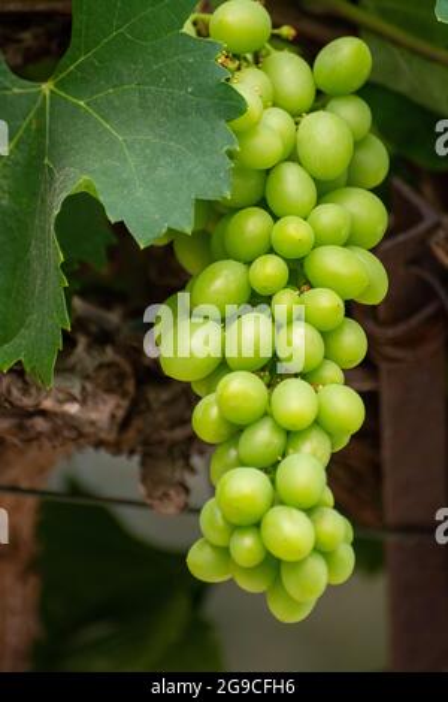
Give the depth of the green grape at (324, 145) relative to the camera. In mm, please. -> 659
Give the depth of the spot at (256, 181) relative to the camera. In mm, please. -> 664
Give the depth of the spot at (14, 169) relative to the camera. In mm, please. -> 681
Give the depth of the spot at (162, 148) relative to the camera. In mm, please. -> 662
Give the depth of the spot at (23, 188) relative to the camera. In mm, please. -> 680
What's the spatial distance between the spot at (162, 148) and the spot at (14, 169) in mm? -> 53
